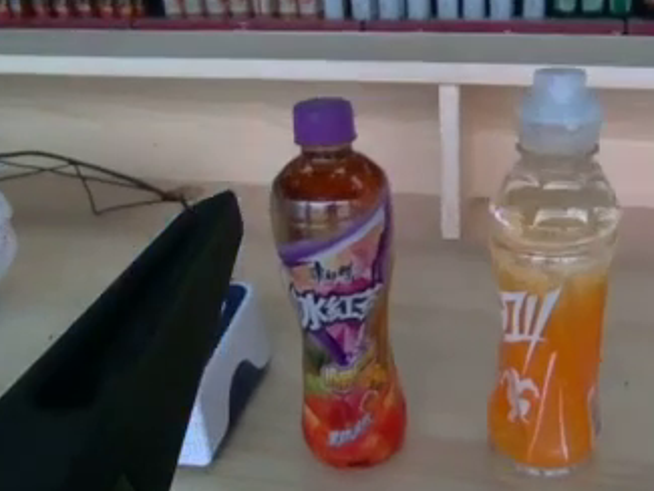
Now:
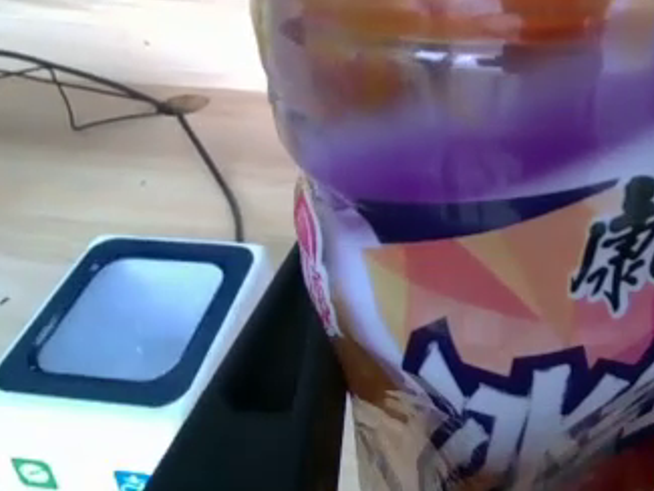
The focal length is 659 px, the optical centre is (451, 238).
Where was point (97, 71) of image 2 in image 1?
[114, 167]
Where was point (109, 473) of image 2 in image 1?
hidden
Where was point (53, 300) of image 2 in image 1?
hidden
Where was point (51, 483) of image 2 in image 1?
hidden
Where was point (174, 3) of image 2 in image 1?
[179, 114]
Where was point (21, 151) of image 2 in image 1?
[52, 230]
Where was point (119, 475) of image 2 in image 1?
hidden
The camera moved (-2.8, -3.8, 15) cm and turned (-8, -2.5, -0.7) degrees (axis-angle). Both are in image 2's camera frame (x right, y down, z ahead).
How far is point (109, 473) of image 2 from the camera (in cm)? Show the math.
In image 1: hidden, so can't triangulate
Depth: about 25.3 cm
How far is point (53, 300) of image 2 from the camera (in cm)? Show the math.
In image 1: hidden, so can't triangulate
Depth: about 29.3 cm
